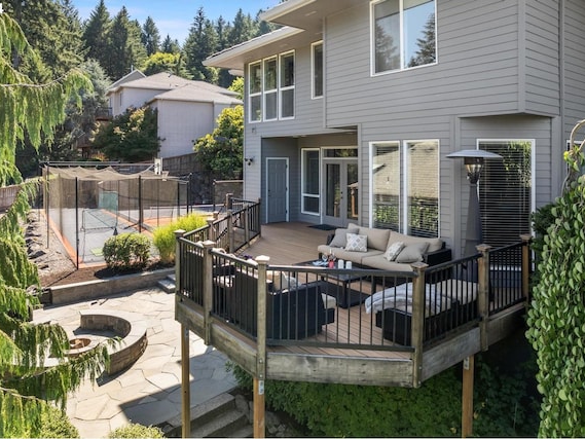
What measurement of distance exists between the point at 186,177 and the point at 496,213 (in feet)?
64.8

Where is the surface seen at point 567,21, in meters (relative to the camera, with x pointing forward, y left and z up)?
(8.00, -4.61, 3.33)

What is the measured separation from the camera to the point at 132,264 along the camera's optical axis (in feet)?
42.3

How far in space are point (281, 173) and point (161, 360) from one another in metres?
8.43

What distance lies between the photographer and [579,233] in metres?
3.05

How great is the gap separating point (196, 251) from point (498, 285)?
422 cm

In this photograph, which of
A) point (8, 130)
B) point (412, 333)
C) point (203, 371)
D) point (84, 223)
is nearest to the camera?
point (8, 130)

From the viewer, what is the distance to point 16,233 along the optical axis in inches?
175

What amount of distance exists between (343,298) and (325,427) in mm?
1834

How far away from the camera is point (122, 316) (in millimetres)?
9608

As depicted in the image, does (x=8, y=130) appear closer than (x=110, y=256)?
Yes

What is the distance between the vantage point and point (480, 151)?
7.38 metres

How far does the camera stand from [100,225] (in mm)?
17896

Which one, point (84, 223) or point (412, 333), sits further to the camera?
point (84, 223)

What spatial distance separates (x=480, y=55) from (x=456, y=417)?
558 centimetres

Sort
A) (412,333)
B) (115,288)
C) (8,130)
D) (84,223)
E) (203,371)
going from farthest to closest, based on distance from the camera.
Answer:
(84,223) → (115,288) → (203,371) → (412,333) → (8,130)

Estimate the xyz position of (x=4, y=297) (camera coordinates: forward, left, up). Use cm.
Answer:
(416, 257, -70)

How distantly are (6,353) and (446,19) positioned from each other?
8.01 m

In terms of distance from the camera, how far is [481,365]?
6.98 m

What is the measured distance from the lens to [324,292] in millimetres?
7150

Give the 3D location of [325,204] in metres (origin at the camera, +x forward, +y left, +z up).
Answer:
(14.60, -1.01, 0.48)

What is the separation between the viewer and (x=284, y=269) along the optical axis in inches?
212

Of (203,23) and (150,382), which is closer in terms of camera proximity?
(150,382)
